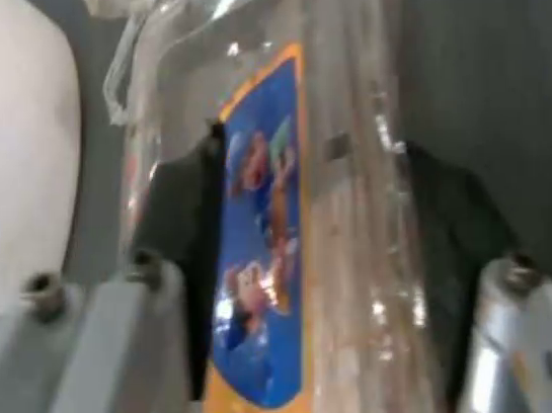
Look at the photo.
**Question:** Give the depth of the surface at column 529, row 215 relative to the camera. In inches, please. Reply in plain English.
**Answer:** Roughly 4.7 in from the viewpoint.

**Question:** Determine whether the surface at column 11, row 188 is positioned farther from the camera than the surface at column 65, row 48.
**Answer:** no

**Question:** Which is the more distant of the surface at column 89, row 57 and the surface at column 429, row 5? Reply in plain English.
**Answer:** The surface at column 89, row 57, by depth.

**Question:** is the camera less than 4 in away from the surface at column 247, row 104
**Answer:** no

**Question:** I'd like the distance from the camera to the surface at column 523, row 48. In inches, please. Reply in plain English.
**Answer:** The camera is 4.9 in from the surface at column 523, row 48.

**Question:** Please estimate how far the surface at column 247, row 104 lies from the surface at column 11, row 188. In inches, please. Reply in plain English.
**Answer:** Estimated: 5.8 in.

